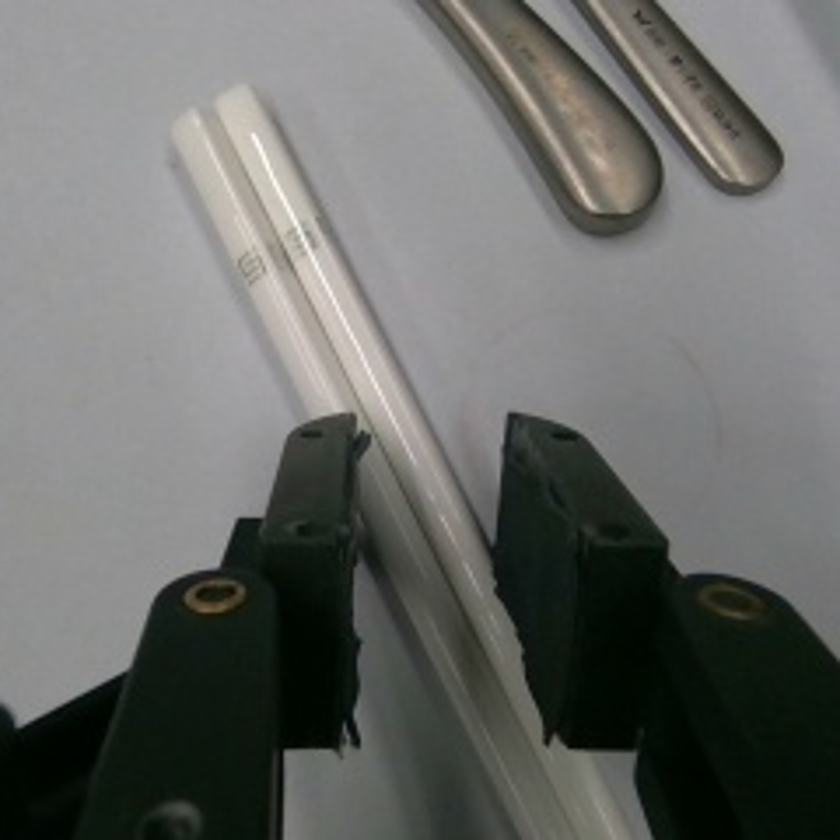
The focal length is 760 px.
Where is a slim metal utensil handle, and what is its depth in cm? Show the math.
Position in the image: (586, 145)
Endpoints: (513, 124), (591, 71)
Span in pixels = sqrt((591 - 513)^2 + (124 - 71)^2) = 94 px
Physical span: about 1.6 cm
Distance = focal length * physical span / span in pixels = 760 * 1.6 / 94 = 12.9 cm
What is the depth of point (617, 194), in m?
0.12
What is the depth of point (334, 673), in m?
0.07
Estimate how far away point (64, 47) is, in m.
0.14
